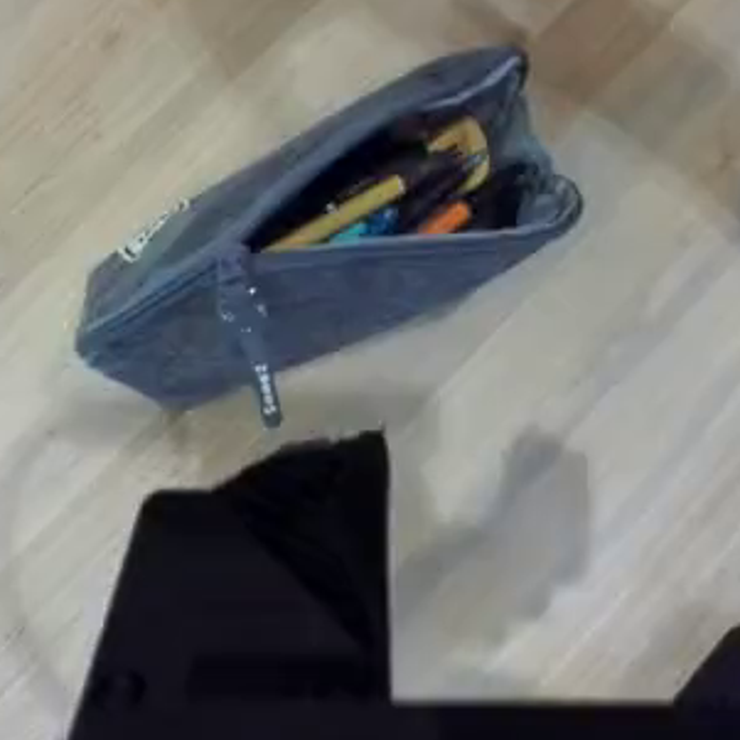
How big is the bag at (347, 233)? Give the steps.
Physical size: about 23.0 cm
Opposite edges: (125, 382), (528, 113)
Size in the image = sqrt((528 - 125)^2 + (382 - 113)^2) = 485 px
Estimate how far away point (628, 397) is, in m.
0.47
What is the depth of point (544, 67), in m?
0.47
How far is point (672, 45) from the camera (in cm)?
48.5
